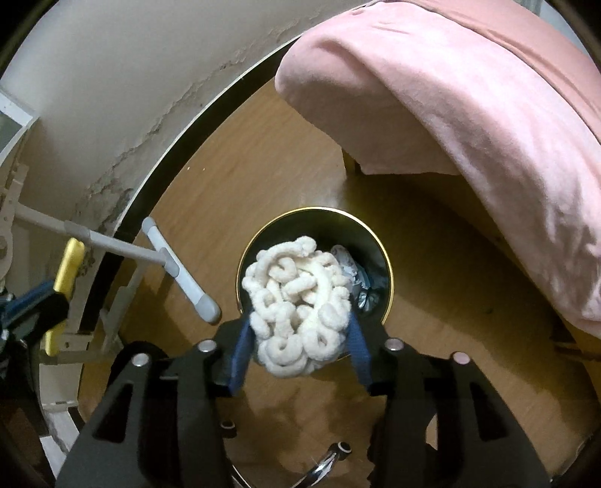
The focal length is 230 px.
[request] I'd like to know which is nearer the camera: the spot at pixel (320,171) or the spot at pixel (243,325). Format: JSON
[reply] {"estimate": "spot at pixel (243,325)"}
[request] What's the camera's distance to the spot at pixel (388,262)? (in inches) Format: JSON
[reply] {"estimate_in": 12}
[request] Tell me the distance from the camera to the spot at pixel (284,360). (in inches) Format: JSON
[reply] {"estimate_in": 3}
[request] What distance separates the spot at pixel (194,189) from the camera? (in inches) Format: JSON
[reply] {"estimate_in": 30}
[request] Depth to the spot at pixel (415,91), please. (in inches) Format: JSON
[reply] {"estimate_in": 6}
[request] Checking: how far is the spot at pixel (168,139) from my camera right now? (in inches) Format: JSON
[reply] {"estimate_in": 27}
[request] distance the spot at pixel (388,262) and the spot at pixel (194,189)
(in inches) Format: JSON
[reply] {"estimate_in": 28}
